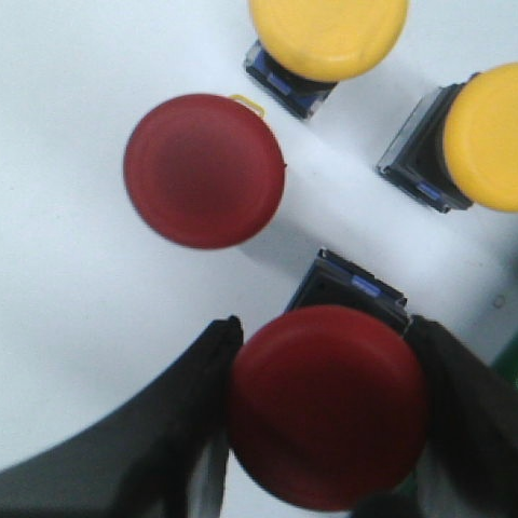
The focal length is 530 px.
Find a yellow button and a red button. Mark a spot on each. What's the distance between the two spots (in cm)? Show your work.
Yellow button: pixel (515, 142), depth ≈ 13.6 cm
Red button: pixel (204, 162), depth ≈ 12.7 cm
Gap in the image plane ≈ 7.8 cm
Depth gap = 13.6 - 12.7 = 0.9 cm
Distance = √(gap in the image plane² + depth gap²) = √(7.8² + 0.9²) = 7.9 cm
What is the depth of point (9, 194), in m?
0.19
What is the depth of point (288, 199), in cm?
20.7
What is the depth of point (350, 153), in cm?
20.8
